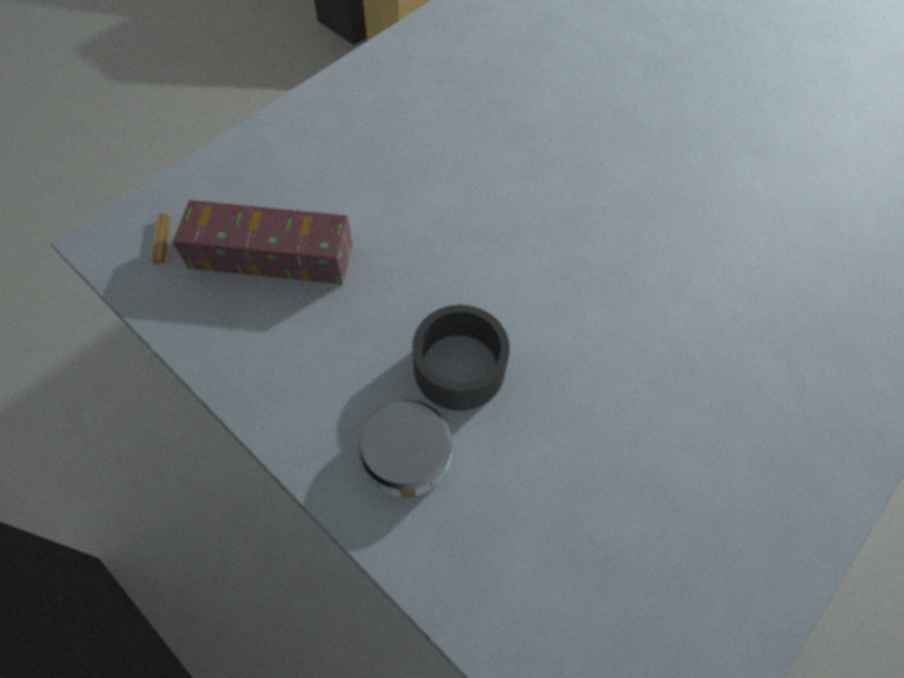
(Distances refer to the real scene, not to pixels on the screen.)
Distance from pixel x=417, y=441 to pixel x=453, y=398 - 0.055m
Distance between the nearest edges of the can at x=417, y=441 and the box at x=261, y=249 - 0.161m
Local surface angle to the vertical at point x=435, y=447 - 90°
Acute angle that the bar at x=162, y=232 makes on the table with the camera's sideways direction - 84°
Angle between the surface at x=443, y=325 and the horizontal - 90°
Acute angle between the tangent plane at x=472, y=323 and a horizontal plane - 90°
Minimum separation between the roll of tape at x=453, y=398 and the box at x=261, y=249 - 0.114m
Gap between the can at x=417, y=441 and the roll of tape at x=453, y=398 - 0.014m
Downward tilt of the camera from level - 61°
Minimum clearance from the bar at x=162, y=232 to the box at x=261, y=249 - 0.028m
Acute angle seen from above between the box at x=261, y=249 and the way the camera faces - 86°
